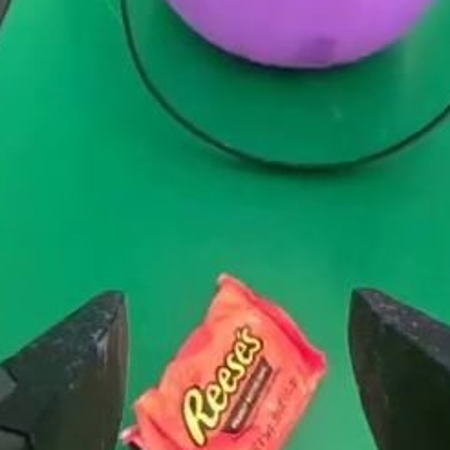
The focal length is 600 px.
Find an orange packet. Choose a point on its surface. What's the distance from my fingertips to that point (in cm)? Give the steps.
Where the fingertips would meet: pixel (235, 324), depth ≈ 10.9 cm
Orange packet: pixel (220, 412), depth ≈ 19.9 cm
Ahead = object depth − fingertip depth = 19.9 − 10.9 = 9.0 cm
Right of the fingertips ≈ 0.4 cm
Down from the fingertips ≈ 4.5 cm
Total distance = √(ahead² + right² + down²) = √(9.0² + 0.4² + 4.5²) = 10.1 cm
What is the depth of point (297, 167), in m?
0.276
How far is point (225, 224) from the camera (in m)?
0.262
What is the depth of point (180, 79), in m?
0.303
